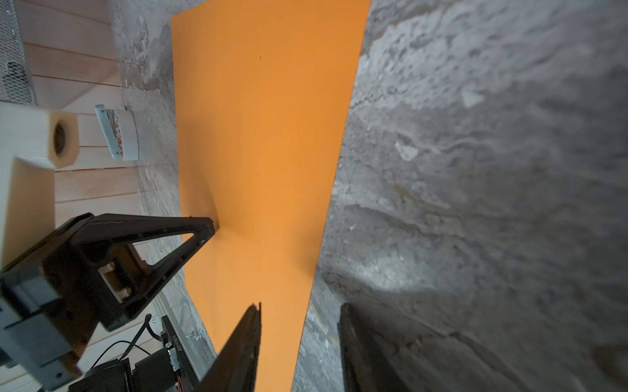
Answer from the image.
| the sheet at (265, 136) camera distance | 119 mm |
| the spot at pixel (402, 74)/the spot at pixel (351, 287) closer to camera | the spot at pixel (402, 74) |
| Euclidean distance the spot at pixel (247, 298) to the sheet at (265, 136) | 116 mm |
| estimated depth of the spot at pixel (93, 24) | 482 mm |
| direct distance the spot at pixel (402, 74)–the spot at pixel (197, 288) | 293 mm |
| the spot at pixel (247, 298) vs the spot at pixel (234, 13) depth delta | 45 mm |
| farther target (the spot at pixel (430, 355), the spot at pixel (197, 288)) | the spot at pixel (197, 288) |
